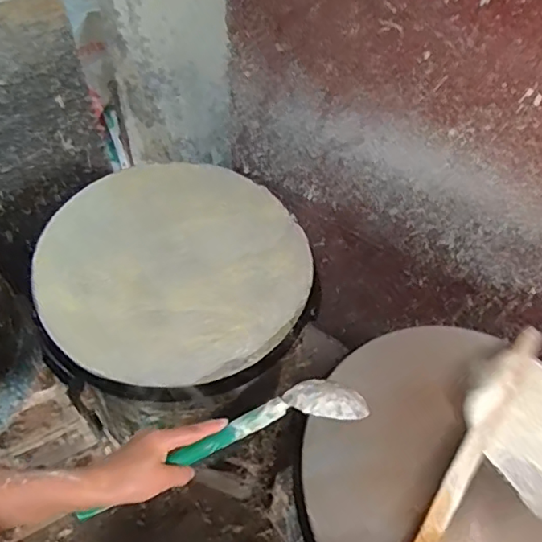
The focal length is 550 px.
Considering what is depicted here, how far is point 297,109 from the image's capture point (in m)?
1.04

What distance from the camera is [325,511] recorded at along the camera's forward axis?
2.028 feet

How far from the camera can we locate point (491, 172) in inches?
36.10

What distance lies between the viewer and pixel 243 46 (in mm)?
1020

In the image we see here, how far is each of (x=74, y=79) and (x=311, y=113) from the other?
0.55m

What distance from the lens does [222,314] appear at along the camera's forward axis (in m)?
0.73

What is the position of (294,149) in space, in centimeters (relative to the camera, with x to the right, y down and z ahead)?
(4.9, -25.0, 112.9)

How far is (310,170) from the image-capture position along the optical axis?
1.16m

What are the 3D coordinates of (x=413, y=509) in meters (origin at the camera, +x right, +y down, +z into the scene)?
(0.159, 0.266, 0.613)

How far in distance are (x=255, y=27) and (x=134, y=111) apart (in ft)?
1.68

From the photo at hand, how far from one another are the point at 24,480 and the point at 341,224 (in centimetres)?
85.8

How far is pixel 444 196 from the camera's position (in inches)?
39.82

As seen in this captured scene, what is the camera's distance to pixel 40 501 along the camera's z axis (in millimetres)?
498

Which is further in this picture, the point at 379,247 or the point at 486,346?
the point at 379,247

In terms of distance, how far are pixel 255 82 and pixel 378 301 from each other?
626 mm

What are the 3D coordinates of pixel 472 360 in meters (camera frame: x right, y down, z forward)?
(0.263, 0.117, 0.718)

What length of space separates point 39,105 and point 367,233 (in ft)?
2.49

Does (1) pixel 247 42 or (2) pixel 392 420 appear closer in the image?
(2) pixel 392 420

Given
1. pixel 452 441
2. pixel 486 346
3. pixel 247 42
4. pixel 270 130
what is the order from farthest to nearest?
pixel 270 130, pixel 247 42, pixel 486 346, pixel 452 441

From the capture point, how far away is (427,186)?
1.02 m

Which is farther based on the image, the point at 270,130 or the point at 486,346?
the point at 270,130

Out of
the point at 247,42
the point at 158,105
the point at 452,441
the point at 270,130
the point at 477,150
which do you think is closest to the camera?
the point at 452,441

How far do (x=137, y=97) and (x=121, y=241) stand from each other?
2.146 feet
